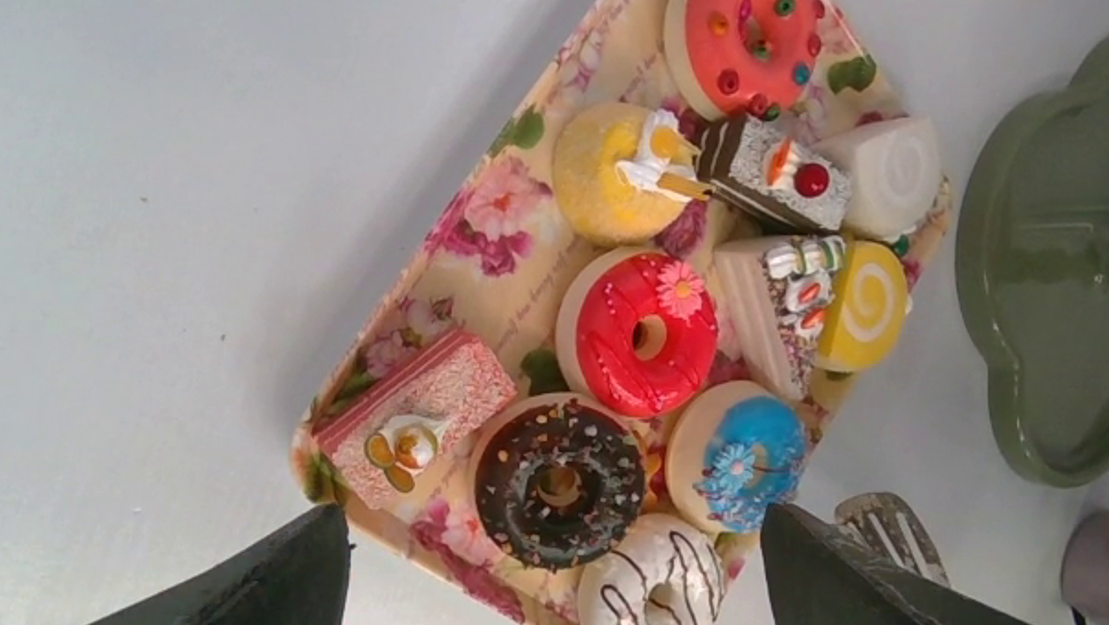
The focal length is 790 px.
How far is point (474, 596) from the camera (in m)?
0.312
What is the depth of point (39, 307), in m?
0.238
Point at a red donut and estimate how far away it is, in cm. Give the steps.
Position in the image: (638, 313)
Opposite edges: (611, 409), (663, 253)
Apparent span = √((663 − 611)² + (409 − 253)²) = 164 px
True span ≈ 6.2 cm
Depth = focal length × true span / apparent span = 790 × 6.2 / 164 = 29.9 cm
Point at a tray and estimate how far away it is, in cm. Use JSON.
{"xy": [498, 261], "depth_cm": 30.3}
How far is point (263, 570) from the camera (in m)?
0.107
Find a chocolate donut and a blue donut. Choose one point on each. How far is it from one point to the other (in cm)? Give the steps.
Chocolate donut: pixel (557, 454), depth ≈ 29.1 cm
Blue donut: pixel (757, 445), depth ≈ 34.1 cm
Gap in the image plane ≈ 8.6 cm
Depth gap = 34.1 − 29.1 = 5.0 cm
Straight-line distance = √(gap in the image plane² + depth gap²) = √(8.6² + 5.0²) = 9.9 cm
